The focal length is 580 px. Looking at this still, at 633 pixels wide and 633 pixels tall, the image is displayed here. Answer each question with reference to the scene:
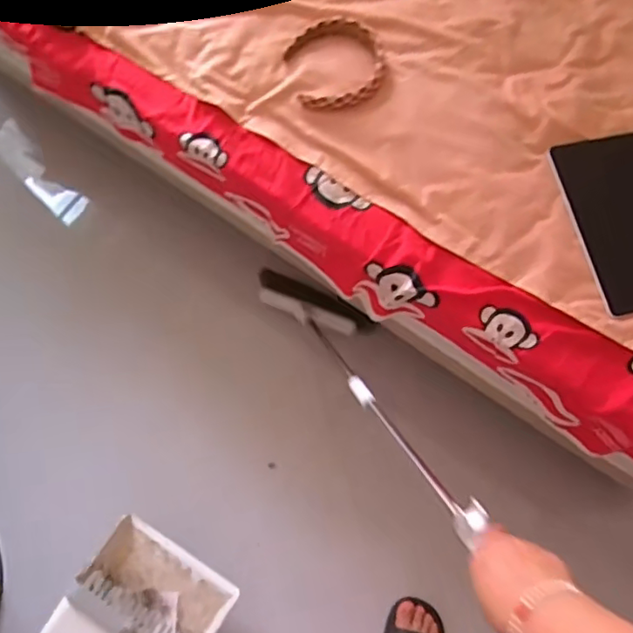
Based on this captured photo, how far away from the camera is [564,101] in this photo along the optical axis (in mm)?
935

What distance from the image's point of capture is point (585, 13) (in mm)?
1017

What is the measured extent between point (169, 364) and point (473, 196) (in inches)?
57.10

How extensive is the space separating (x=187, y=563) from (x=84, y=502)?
0.82m

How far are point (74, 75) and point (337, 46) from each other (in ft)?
1.51

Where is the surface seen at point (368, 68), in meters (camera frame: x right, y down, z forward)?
(0.082, -0.394, 0.920)

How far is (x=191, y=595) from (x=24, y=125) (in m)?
1.57

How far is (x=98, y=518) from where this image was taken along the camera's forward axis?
5.796 feet

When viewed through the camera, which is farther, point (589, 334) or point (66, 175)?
point (66, 175)

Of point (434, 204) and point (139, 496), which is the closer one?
point (434, 204)

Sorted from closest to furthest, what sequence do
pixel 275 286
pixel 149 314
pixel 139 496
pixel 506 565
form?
pixel 506 565
pixel 275 286
pixel 139 496
pixel 149 314

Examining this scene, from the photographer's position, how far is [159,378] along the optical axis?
201.5cm

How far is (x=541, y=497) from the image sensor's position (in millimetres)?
1504

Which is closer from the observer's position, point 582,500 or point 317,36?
point 317,36

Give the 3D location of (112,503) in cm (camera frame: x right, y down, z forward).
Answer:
(-63.5, 58.0, 179.6)

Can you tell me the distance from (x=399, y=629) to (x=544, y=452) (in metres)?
0.58

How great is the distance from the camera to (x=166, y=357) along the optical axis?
2.09 m

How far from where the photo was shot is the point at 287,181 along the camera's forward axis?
36.01 inches

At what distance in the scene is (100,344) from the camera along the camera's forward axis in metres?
1.99

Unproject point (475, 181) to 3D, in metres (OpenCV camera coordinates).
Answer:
(0.242, -0.205, 0.881)

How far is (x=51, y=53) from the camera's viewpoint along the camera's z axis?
1.00 meters

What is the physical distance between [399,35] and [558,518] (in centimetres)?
121.5

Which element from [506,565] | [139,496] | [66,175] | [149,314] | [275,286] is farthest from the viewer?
[149,314]
